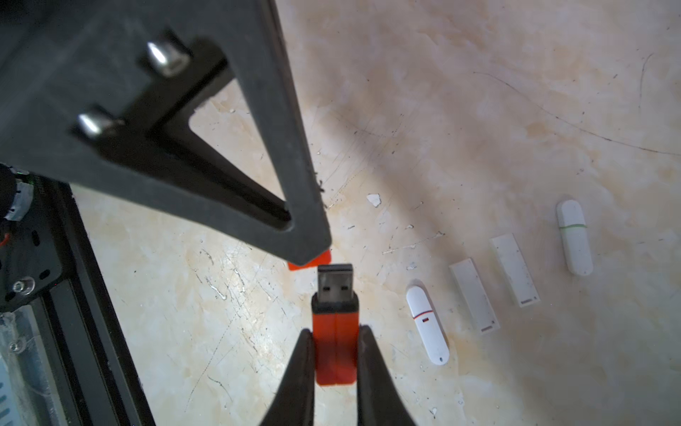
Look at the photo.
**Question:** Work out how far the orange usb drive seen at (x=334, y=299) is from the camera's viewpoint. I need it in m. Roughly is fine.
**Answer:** 0.08 metres

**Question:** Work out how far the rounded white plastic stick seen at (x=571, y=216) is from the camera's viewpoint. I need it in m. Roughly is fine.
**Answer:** 0.21 metres

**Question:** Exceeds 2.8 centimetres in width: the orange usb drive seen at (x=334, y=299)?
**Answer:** Nope

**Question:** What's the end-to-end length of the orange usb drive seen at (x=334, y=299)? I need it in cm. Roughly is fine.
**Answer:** 4 centimetres

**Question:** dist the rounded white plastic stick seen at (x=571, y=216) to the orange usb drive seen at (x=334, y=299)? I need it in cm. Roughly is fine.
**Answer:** 24 centimetres

